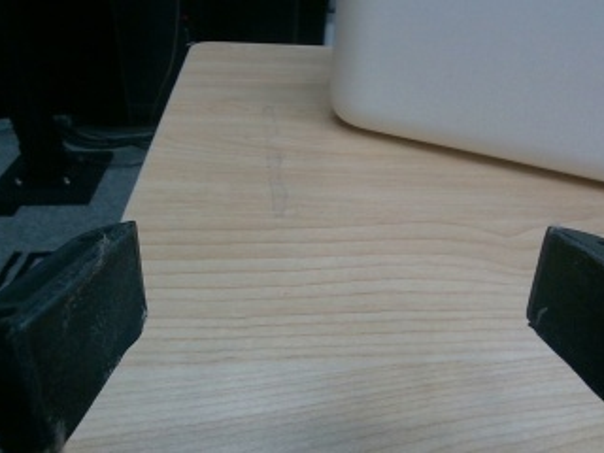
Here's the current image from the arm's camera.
what is distance between pixel (x=146, y=380) and pixel (x=333, y=197)
(in cm)
Answer: Roughly 13.9 centimeters in a straight line.
Depth reading at pixel (x=385, y=257), in cm?
Answer: Its depth is about 19.7 centimeters.
How far is pixel (x=146, y=380) from me, looking through this camera, in cm?
Answer: It's roughly 14.0 centimeters from the lens.
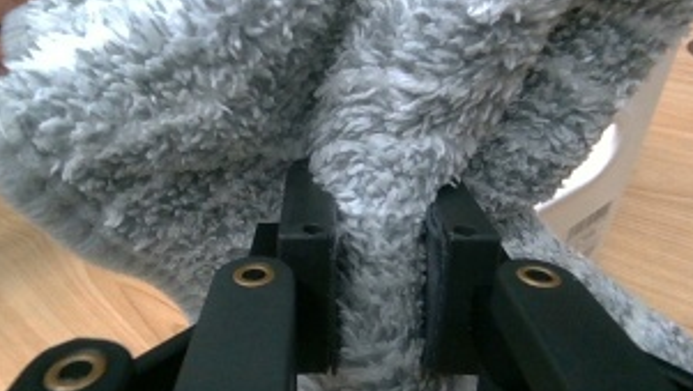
what is distance between pixel (x=143, y=371) and pixel (x=302, y=192)
(in cm)
Answer: Roughly 3.9 centimeters in a straight line.
Depth reading at pixel (x=590, y=72), in cm?
Answer: Its depth is about 9.4 centimeters.
How far is pixel (x=325, y=111) from me, looking through this camera, in cm?
Answer: It's roughly 9.2 centimeters from the lens.
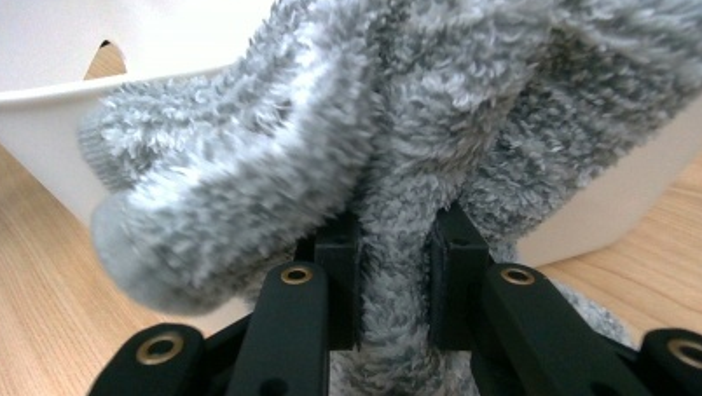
what is distance between pixel (x=605, y=81) and pixel (x=86, y=150)
(in cm)
Answer: Roughly 11.5 centimeters in a straight line.
Depth reading at pixel (x=657, y=28), in cm?
Answer: Its depth is about 7.2 centimeters.
How far is pixel (x=330, y=119) from me, looking through this camera, in cm?
Answer: It's roughly 7.4 centimeters from the lens.
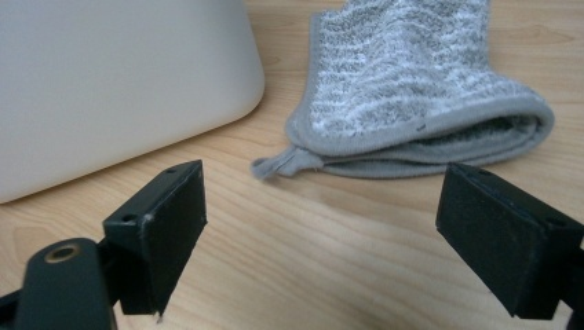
what is distance between pixel (x=175, y=283) and pixel (x=229, y=118)
(in cm)
Answer: Roughly 15.7 centimeters in a straight line.
Depth reading at pixel (x=274, y=195), in cm?
Answer: Its depth is about 18.4 centimeters.
How far is pixel (x=367, y=101) from me, looking through this camera, in cm?
Answer: It's roughly 15.7 centimeters from the lens.
